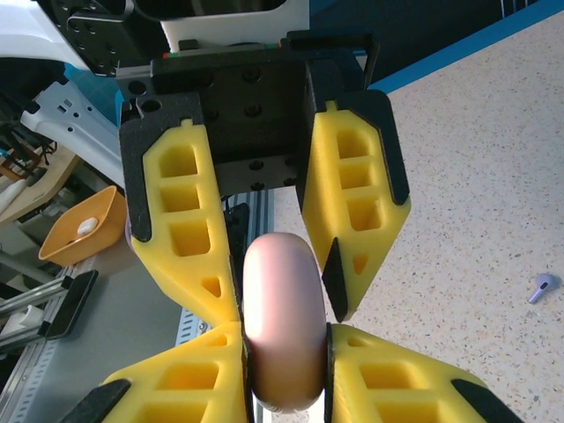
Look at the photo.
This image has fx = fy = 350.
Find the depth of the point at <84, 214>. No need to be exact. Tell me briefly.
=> The camera is separated from the point at <84, 214> by 37 inches.
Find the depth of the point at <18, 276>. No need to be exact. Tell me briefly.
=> The camera is separated from the point at <18, 276> by 112 inches.
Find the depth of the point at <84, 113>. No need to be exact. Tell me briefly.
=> The camera is separated from the point at <84, 113> by 16 inches.
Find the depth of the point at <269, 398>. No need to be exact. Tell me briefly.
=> The camera is separated from the point at <269, 398> by 3 inches.
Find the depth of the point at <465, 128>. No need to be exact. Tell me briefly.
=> The camera is separated from the point at <465, 128> by 20 inches.
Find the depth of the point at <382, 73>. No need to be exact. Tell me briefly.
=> The camera is separated from the point at <382, 73> by 27 inches.
